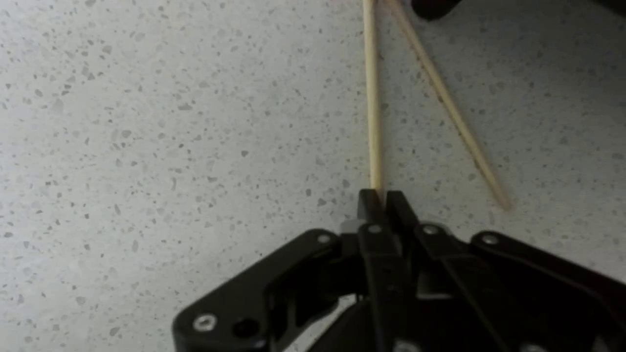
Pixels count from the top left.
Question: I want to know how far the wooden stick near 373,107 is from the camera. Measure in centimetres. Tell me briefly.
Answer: Approximately 17.9 cm.

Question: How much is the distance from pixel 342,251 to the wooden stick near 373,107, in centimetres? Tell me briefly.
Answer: Roughly 8.5 cm.

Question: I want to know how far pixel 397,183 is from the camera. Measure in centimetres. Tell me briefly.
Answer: About 18.2 cm from the camera.

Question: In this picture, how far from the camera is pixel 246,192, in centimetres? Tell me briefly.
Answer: Roughly 17.5 cm from the viewpoint.

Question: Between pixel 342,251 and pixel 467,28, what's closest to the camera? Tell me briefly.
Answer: Pixel 342,251 is closer to the camera.

